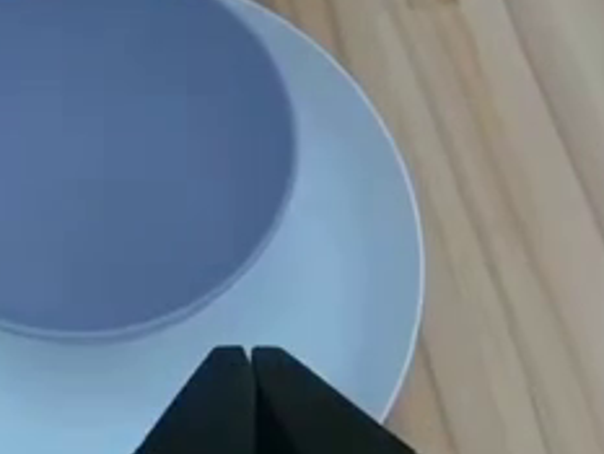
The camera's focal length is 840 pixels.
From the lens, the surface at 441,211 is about 38.9 cm away.
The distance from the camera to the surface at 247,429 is 8.0 cm.
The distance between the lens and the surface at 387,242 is 35.6 cm.
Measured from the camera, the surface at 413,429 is 34.8 cm away.
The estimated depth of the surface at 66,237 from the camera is 33.4 cm.
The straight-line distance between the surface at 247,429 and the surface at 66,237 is 27.1 cm.
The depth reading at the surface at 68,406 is 32.1 cm.
